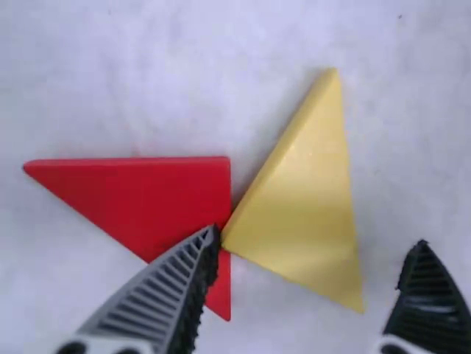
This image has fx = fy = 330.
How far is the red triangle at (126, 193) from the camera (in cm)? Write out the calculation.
Real span ≈ 3.3 cm
Endpoints: (126, 158), (128, 247)
Span in pixels = √((128 - 126)² + (247 - 158)²) = 89 px
Depth = focal length · real span / span in pixels = 330 · 3.3 / 89 = 12.2 cm
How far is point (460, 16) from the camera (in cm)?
10.3
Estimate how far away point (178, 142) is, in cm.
11.4
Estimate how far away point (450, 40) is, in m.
0.105
